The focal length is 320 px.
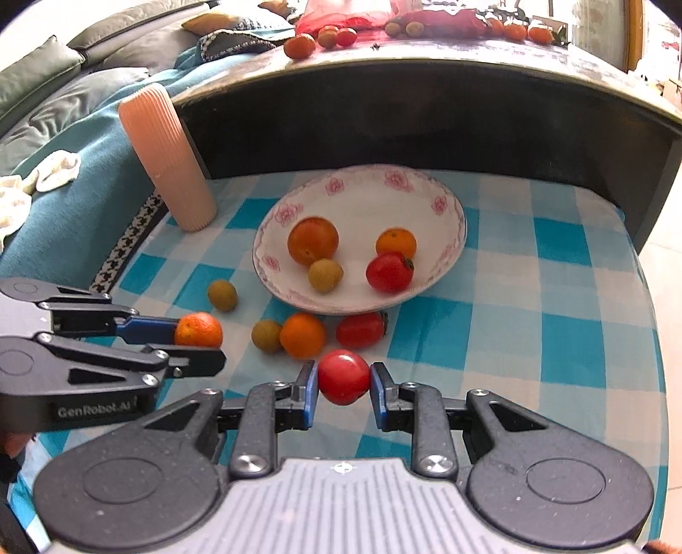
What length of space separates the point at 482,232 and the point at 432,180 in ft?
0.224

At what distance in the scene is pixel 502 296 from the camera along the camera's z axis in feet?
0.755

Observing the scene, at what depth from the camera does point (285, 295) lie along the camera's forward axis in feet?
0.769

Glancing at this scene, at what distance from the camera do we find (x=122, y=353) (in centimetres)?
11.8

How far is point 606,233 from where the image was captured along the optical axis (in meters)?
0.234

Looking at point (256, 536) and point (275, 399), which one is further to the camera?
point (275, 399)

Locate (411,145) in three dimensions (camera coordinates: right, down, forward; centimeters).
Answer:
(7.4, -16.3, 31.2)

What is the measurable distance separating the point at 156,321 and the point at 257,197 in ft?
0.823

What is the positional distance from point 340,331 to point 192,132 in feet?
1.200

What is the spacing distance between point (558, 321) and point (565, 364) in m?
0.036

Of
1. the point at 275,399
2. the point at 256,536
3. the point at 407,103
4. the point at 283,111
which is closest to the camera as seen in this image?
the point at 256,536

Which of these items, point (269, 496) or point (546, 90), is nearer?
point (269, 496)

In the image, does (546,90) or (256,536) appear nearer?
(256,536)

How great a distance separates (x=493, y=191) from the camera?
0.295 metres

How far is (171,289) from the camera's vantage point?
1.024 ft

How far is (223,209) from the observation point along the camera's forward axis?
0.385 metres

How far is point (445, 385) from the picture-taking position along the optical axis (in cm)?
20.1

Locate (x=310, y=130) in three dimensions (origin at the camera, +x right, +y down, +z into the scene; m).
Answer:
(-0.037, -0.191, 0.329)

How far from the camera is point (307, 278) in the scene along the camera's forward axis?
0.895ft

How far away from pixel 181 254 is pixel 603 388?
1.435ft

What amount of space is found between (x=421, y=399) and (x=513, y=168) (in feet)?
1.008

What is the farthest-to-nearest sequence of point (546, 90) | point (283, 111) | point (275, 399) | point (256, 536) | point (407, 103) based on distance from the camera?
point (283, 111) > point (407, 103) > point (546, 90) > point (275, 399) > point (256, 536)

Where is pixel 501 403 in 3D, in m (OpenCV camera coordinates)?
(0.046, 0.031, 0.079)
